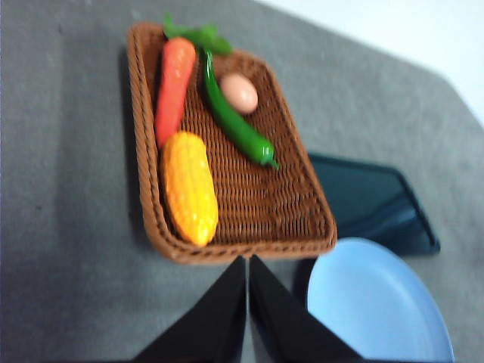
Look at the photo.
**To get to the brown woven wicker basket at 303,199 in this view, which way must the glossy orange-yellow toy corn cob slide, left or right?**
right

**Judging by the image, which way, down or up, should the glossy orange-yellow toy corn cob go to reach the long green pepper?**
up

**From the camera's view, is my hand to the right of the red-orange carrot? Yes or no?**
yes

